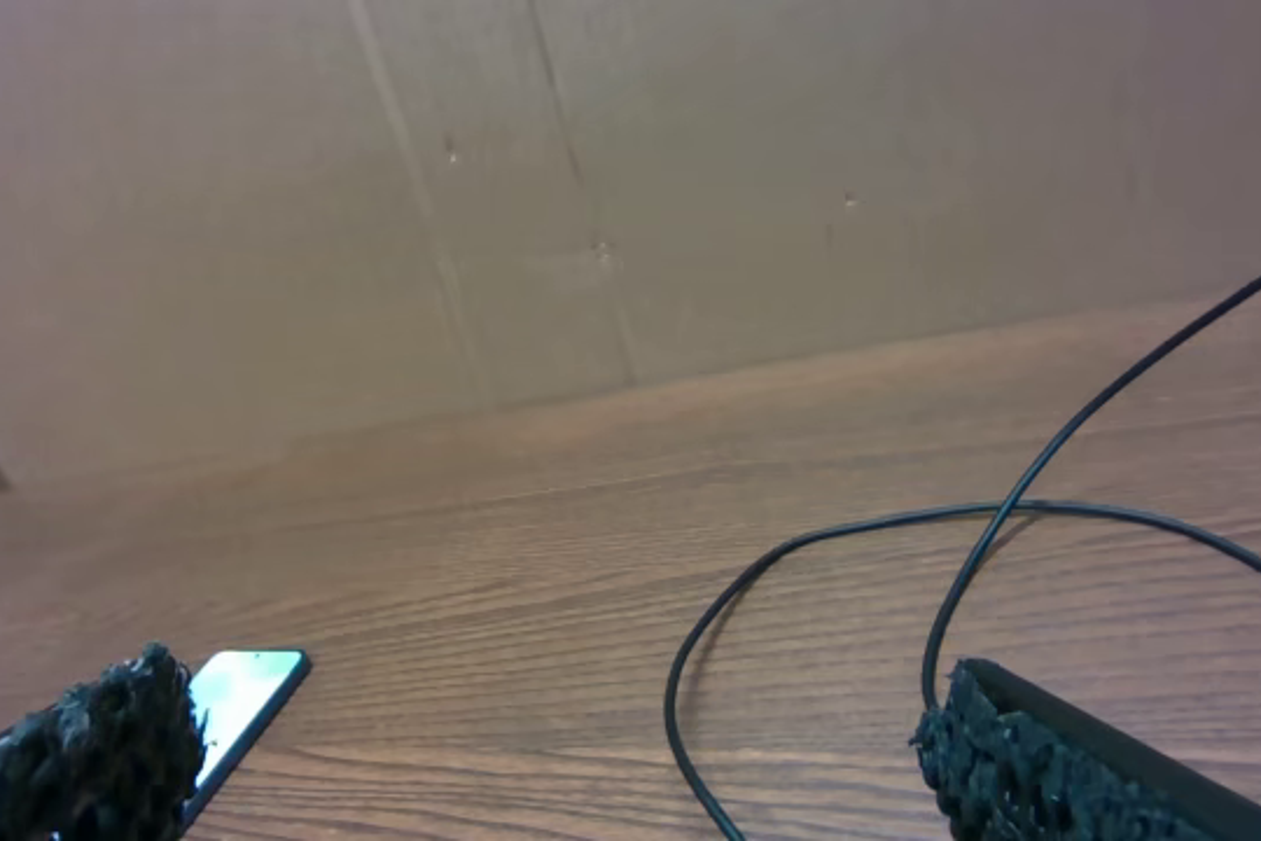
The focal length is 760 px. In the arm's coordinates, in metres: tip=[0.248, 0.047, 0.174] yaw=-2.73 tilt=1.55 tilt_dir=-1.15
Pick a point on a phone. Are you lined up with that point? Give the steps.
Phone: pixel (246, 680)
Spot straight below the gripper: below the picture
Gap right in the picture ≈ -0.252 m
Gap up in the picture ≈ 0.246 m
Picture right, in the arm's axes = (cos(yaw), sin(yaw)) = (cos(-2.73), sin(-2.73)) = (-0.916, -0.400)
Picture up, in the arm's axes = (-sin(yaw), cos(yaw)) = (0.400, -0.916)
Move = gap right × picture right + gap up × picture up = -0.252 × (-0.916, -0.400) + 0.246 × (0.400, -0.916) = (0.329, -0.125) m
Target = tip + move = (0.248, 0.047) + (0.329, -0.125) = (0.577, -0.078) m
Length of the move = √(0.329² + (-0.125)²) = 0.352 m
Lined up (within 0.02 m)? 0.352 ≥ 0.02, so no
